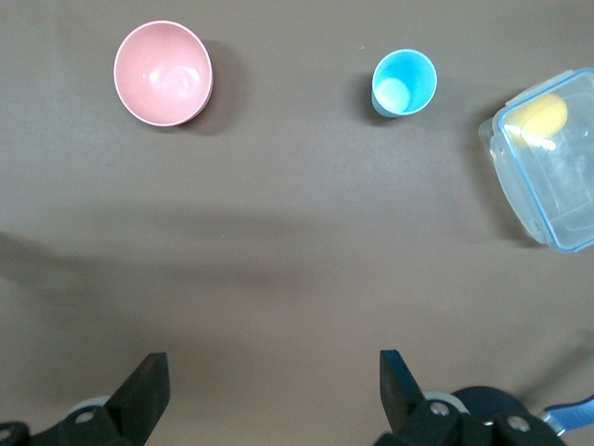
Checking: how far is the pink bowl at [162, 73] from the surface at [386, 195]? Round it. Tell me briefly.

I get 37 cm.

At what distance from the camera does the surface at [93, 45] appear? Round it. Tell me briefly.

Approximately 53 cm.

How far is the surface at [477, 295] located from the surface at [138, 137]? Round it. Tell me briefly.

About 56 cm, straight-line.

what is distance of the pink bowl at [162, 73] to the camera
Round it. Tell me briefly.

I'd say 51 cm.

